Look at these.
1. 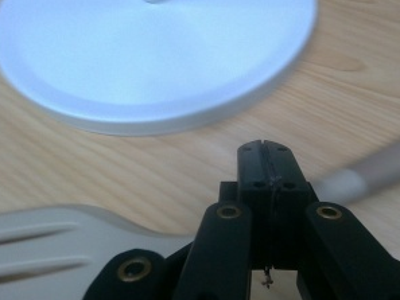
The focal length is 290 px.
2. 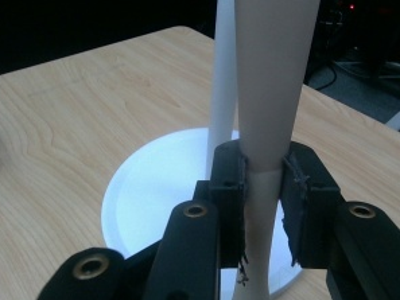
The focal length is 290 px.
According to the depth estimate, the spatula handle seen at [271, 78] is 7.0 cm from the camera.
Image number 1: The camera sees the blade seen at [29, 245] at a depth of 11.7 cm.
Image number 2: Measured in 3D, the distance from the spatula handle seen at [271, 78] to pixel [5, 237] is 29.7 cm.
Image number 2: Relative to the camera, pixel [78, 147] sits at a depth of 36.1 cm.
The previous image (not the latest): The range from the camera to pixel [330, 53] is 17.5 cm.
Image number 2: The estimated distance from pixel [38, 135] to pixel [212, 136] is 24.5 cm.
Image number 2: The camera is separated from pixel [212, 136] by 24.1 cm.
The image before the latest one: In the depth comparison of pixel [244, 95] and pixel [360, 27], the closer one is pixel [244, 95].
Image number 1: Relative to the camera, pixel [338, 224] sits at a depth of 6.4 cm.
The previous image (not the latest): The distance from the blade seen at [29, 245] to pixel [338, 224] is 11.1 cm.
